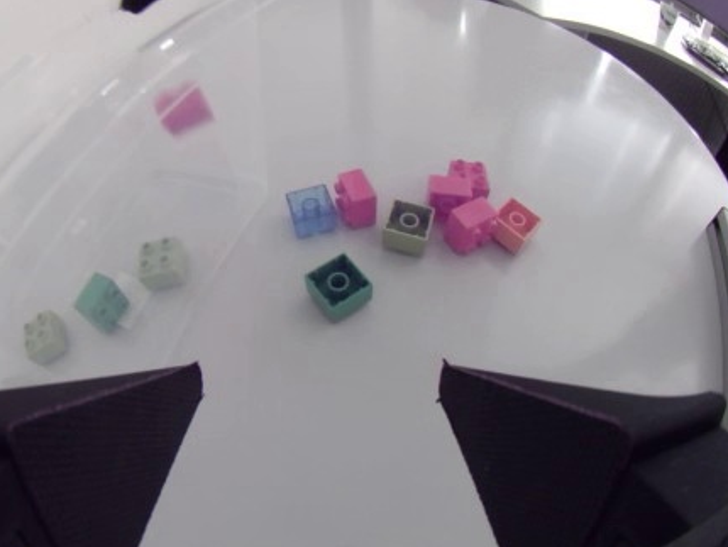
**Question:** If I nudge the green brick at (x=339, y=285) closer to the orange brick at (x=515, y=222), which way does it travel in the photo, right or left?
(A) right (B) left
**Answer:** (A)

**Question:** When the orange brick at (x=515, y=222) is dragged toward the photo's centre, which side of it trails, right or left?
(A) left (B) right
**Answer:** (B)

